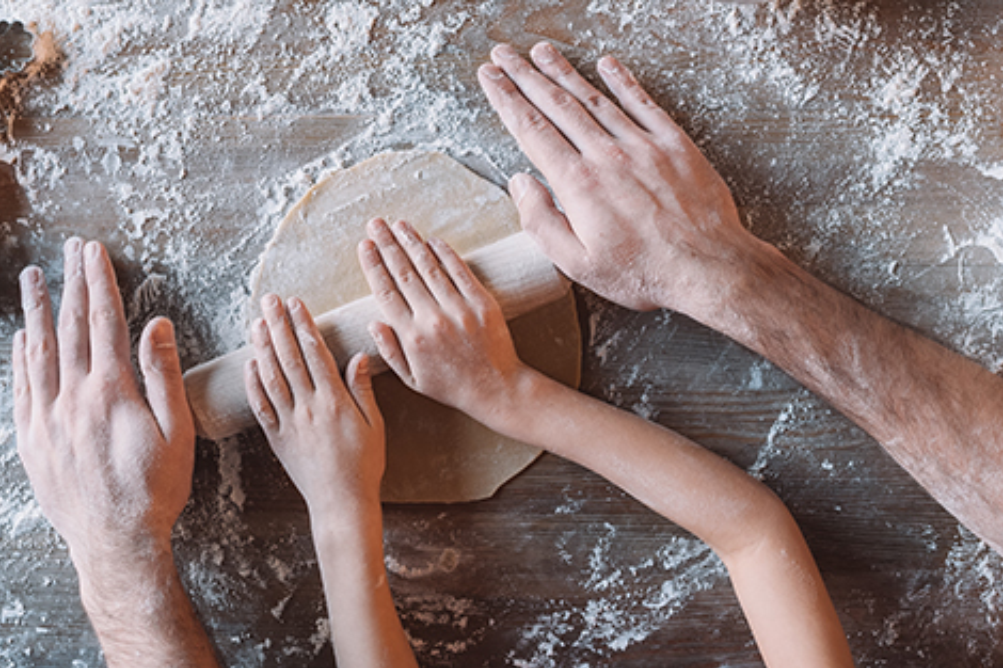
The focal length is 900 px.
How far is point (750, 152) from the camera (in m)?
0.529
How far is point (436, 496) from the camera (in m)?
0.526
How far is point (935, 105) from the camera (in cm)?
52.5
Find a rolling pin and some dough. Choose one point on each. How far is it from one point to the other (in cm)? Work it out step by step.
Rolling pin: pixel (351, 331), depth ≈ 49.1 cm
Dough: pixel (338, 280), depth ≈ 51.9 cm
Gap in the image plane ≈ 3.3 cm
Depth gap = 51.9 − 49.1 = 2.8 cm
Straight-line distance = √(gap in the image plane² + depth gap²) = √(3.3² + 2.8²) = 4.3 cm
